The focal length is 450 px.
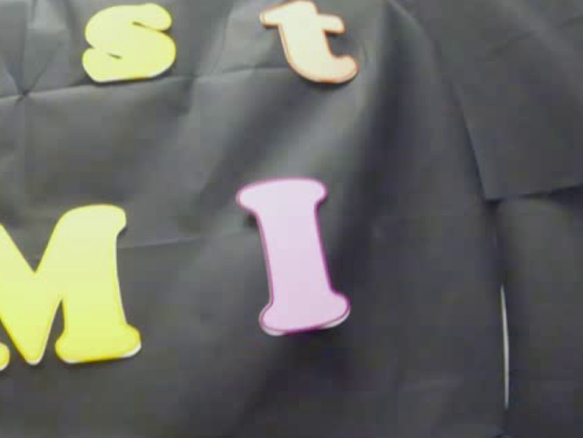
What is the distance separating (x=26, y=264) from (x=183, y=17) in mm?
768

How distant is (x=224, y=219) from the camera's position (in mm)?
826

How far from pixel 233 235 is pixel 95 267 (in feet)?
0.853

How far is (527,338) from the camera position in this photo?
83.0cm

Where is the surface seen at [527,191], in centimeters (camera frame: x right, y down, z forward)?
(53.2, -10.2, 90.0)

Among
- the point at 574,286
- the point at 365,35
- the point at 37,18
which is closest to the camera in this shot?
the point at 574,286

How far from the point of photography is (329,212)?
0.876 metres

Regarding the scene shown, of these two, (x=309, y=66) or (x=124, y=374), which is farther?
(x=309, y=66)

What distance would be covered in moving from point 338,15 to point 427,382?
42.18 inches

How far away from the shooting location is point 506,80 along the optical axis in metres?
0.956

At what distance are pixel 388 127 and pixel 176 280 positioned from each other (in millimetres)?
621

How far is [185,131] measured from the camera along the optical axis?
0.879 metres

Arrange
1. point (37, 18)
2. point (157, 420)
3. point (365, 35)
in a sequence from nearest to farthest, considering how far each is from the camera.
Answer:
1. point (157, 420)
2. point (37, 18)
3. point (365, 35)

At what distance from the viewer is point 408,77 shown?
108.2 cm

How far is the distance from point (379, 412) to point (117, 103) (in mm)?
872

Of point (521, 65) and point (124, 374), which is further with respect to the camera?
point (521, 65)

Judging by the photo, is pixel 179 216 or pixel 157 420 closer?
pixel 157 420

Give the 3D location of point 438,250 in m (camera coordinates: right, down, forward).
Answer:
(0.315, 0.062, 0.913)

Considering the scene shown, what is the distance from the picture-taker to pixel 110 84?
0.867 m

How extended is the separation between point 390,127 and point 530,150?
0.332m

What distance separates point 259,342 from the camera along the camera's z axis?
0.739 m

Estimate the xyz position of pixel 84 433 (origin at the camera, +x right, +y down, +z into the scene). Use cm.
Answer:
(-34.3, 39.9, 60.0)

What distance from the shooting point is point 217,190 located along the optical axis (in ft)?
2.779
